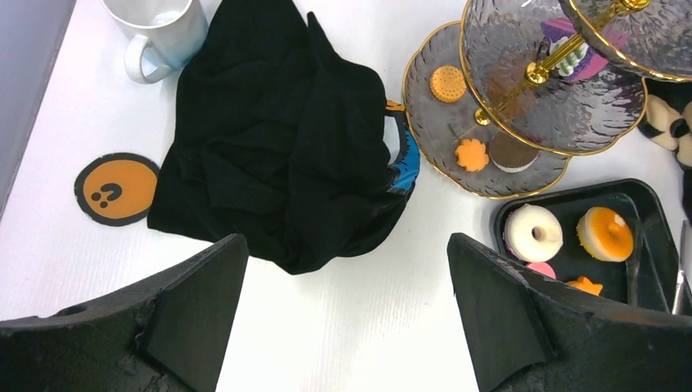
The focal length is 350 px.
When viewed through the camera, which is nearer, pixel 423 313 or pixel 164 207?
pixel 164 207

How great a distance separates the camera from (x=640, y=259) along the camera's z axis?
1.522ft

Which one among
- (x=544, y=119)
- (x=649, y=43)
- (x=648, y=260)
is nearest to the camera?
(x=649, y=43)

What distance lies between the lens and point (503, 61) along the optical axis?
34.6cm

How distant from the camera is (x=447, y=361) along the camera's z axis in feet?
1.33

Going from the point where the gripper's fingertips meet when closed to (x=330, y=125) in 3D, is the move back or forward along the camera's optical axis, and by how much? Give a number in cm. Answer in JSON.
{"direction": "forward", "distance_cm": 20.0}

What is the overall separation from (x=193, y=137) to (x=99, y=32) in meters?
0.19

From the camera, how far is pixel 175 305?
0.288ft

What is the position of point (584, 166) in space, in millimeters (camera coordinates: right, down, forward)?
(319, -43, 479)

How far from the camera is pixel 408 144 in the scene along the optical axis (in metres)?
0.38

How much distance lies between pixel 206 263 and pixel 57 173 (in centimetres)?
39.1

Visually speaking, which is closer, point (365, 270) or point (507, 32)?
point (507, 32)

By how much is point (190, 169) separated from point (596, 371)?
1.245 ft

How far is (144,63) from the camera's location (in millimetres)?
363

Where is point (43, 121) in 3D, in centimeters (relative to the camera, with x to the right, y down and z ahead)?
(-34.3, -8.5, 38.8)

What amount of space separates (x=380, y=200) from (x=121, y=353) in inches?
12.13

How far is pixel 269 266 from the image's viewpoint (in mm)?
395

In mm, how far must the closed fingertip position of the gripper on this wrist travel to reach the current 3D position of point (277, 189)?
229

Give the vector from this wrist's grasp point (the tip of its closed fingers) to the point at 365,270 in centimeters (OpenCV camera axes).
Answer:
(1.7, 6.7, 26.1)

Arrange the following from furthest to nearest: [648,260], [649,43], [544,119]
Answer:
[648,260]
[544,119]
[649,43]

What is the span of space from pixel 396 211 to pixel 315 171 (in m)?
0.11

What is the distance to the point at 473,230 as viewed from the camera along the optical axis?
0.44 meters

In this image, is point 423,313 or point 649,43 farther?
point 423,313

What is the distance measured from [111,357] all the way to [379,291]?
361 mm

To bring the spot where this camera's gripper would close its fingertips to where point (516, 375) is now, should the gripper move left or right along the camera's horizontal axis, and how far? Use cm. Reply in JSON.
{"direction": "right", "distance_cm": 4.4}

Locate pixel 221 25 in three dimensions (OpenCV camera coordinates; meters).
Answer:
(-0.153, -0.201, 0.411)

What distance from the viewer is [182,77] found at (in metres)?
0.39
